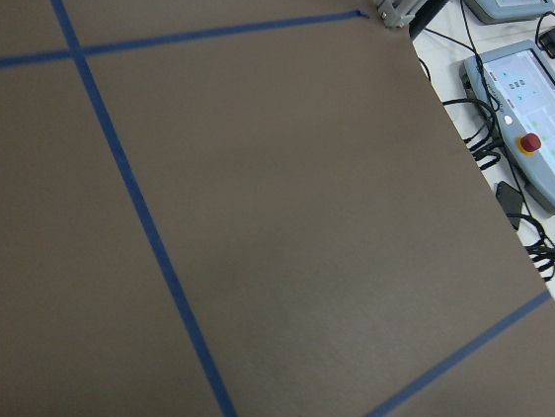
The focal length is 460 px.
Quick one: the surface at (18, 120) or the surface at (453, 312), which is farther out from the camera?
the surface at (453, 312)
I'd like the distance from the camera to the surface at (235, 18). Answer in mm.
495 mm
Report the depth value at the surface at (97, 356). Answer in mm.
333 mm
